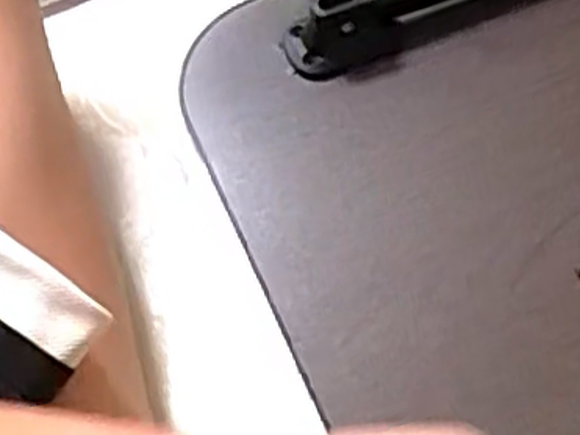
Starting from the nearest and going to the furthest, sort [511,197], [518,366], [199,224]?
[518,366], [511,197], [199,224]

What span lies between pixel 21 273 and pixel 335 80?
0.20 meters

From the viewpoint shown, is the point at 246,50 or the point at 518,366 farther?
the point at 246,50

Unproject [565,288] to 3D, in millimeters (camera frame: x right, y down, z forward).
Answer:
(120, 31, 410)

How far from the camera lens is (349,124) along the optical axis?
18.17 inches

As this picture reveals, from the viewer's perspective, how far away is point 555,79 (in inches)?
18.66

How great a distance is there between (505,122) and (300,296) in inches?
5.31

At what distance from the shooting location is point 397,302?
41.3cm

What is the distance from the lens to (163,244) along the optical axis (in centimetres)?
46.8

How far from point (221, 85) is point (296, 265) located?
0.361 ft

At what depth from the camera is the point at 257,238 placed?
1.440 feet

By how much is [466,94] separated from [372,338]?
141mm

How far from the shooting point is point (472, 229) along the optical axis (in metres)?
0.43

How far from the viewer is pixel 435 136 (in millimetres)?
458

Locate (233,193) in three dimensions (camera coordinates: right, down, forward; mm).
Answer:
(-26, -12, 451)

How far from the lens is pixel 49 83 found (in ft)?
1.39

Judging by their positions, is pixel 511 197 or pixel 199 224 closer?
pixel 511 197

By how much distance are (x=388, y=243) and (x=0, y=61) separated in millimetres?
183

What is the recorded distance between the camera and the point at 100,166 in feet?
1.50

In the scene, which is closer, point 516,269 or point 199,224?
point 516,269

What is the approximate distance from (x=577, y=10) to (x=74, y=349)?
0.31m

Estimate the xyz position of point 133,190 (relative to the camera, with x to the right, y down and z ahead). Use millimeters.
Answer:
(-77, -14, 472)

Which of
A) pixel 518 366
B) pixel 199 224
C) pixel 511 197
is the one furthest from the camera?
pixel 199 224
